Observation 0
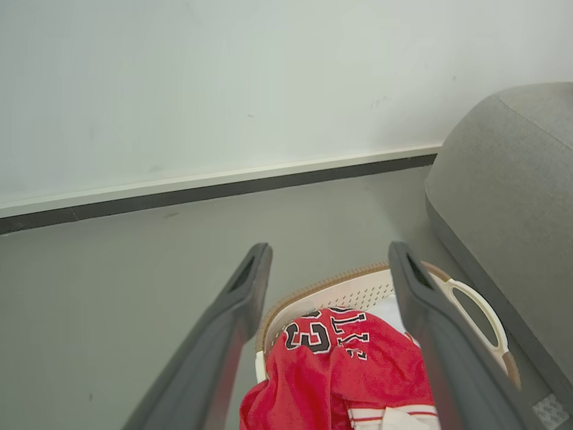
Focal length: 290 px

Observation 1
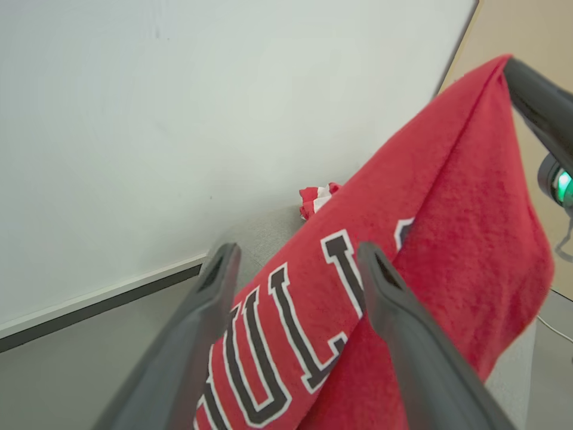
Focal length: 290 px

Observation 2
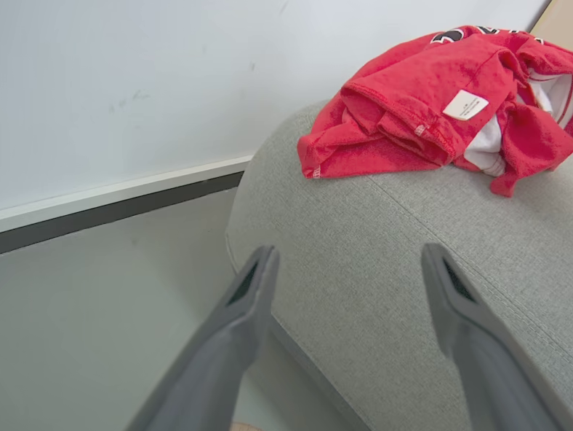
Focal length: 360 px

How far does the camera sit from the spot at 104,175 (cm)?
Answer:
56.4
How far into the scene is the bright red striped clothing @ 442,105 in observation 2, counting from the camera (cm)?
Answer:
30.6
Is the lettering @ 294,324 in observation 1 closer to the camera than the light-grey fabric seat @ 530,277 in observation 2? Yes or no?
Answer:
Yes
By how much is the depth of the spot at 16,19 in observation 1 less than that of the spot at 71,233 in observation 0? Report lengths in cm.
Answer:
28.8
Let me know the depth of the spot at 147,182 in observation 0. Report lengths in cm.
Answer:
66.6
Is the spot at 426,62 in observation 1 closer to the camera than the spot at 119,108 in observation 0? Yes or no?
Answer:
No
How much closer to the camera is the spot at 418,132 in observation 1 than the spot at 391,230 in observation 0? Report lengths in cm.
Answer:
55.0
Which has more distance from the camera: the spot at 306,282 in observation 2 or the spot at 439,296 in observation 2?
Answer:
spot at 306,282 in observation 2
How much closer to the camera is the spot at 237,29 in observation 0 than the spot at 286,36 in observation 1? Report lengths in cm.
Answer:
19.9
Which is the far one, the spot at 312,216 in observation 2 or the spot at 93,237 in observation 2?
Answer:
spot at 93,237 in observation 2
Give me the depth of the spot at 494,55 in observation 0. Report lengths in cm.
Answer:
64.4
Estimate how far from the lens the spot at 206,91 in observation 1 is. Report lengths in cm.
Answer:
62.3
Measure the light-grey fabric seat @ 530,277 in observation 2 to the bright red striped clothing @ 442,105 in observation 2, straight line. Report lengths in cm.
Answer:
17.1
